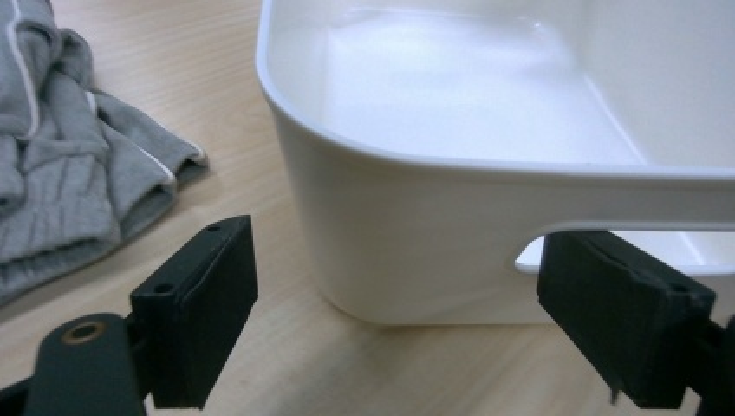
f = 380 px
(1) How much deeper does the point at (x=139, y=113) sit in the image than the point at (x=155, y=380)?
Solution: 12.6 centimetres.
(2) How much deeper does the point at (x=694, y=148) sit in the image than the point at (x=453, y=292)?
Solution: 8.5 centimetres.
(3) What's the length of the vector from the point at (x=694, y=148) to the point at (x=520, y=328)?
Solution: 13.8 centimetres.
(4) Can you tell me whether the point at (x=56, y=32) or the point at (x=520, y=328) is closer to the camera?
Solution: The point at (x=520, y=328).
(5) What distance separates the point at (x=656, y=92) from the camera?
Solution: 21.3 centimetres.
